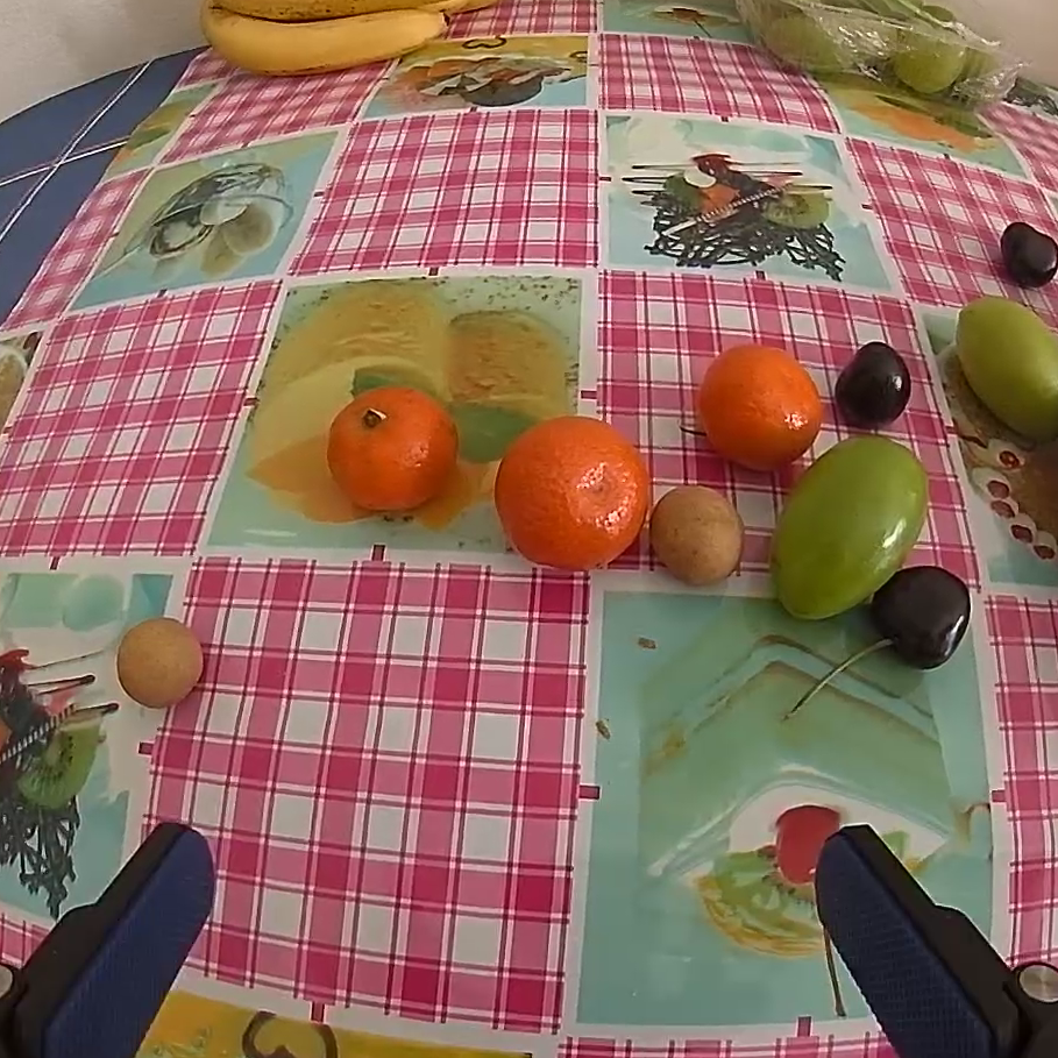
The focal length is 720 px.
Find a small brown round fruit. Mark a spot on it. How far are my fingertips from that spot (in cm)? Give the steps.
Where the fingertips would meet: pixel (508, 813), depth ≈ 13.1 cm
Small brown round fruit: pixel (697, 533), depth ≈ 17.5 cm
Forward = object depth − fingertip depth = 17.5 − 13.1 = 4.4 cm
Right of the fingertips ≈ 4.7 cm
Down from the fingertips ≈ -5.8 cm
Straight-line distance = √(forward² + right² + down²) = √(4.4² + 4.7² + (-5.8)²) = 8.7 cm
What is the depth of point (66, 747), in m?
0.19
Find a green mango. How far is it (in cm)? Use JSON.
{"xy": [852, 517], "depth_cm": 16.5}
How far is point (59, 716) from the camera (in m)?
0.20
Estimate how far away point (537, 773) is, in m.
0.18
